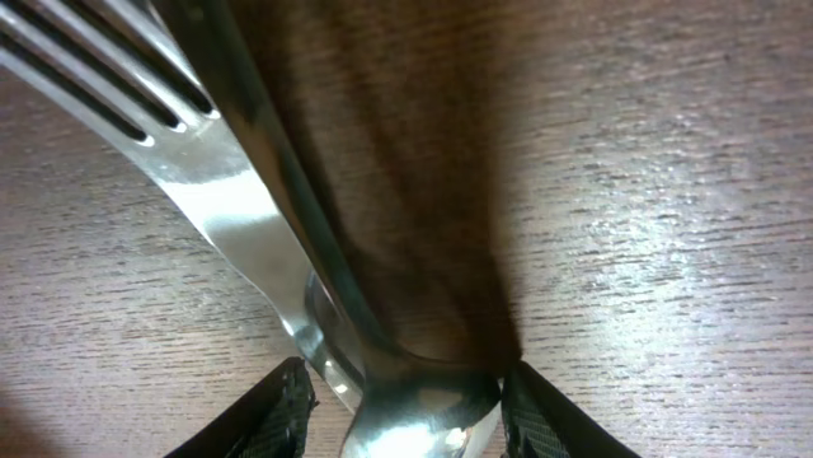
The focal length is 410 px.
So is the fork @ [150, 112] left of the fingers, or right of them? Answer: Hmm, left.
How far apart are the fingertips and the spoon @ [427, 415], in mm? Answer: Distance is 11 millimetres.
